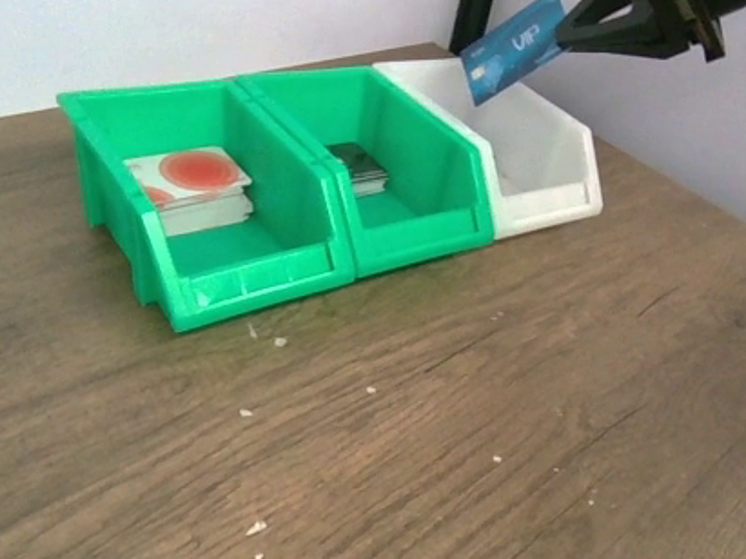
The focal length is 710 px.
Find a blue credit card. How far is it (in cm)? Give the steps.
Pixel: (520, 44)
Opposite edges: (468, 81), (563, 16)
Size in the image = √((563 - 468)² + (81 - 16)²) = 115 px
Physical size ≈ 8.0 cm
Distance = focal length × physical size / size in the image = 710 × 8.0 / 115 = 49.4 cm
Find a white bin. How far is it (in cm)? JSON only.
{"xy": [539, 162], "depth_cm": 61.1}
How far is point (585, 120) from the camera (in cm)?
82.5
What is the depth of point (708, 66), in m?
0.710
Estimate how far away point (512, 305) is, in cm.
51.9
